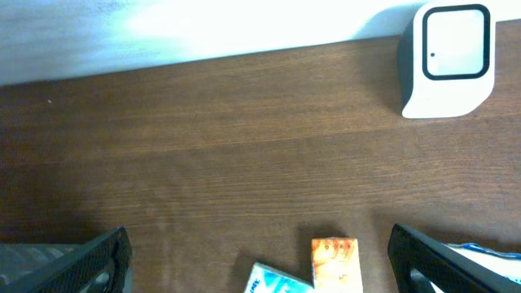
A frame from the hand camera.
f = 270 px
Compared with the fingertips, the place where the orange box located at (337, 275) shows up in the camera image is lower.
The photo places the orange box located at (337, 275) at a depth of 0.299 m.
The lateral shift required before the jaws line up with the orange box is 0.087 m to the right.
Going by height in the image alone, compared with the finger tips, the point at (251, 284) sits lower.
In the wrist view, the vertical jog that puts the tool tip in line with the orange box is 0.191 m down.
